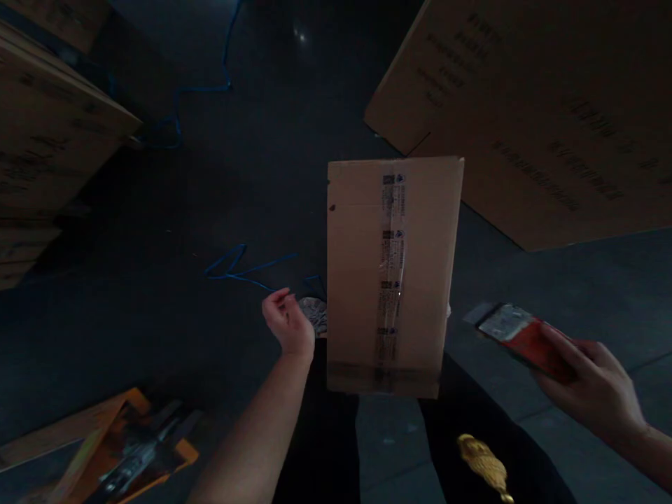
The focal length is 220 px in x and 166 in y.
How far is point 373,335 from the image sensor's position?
0.443 m

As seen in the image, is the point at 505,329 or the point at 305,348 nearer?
the point at 505,329

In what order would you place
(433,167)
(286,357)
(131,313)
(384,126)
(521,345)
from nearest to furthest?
1. (521,345)
2. (286,357)
3. (433,167)
4. (384,126)
5. (131,313)

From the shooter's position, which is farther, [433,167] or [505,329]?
[433,167]

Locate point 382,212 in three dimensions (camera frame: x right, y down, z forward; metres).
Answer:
(0.086, -0.096, 0.406)

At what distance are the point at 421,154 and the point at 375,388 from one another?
894 mm

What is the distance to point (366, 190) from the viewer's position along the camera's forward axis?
40.5 centimetres

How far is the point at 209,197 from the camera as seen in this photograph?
1.133 m

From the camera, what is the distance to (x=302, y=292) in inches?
36.56

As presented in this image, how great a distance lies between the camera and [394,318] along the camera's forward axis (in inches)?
17.11

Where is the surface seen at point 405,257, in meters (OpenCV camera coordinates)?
(0.131, 0.016, 0.414)

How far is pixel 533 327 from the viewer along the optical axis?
0.292 meters

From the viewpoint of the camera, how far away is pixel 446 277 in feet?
1.375

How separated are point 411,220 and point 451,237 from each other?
3.34 inches

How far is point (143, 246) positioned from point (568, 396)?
1.594 m

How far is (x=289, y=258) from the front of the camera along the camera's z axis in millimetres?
985

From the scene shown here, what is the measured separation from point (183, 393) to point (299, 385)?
1.256 metres

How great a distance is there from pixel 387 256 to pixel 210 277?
0.923 metres

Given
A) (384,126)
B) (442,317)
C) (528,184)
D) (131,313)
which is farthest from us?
(131,313)

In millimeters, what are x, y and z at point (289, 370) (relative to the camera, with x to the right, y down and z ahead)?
(-74, 251, 338)

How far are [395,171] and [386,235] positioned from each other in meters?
0.150

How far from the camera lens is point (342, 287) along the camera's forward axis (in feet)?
1.426
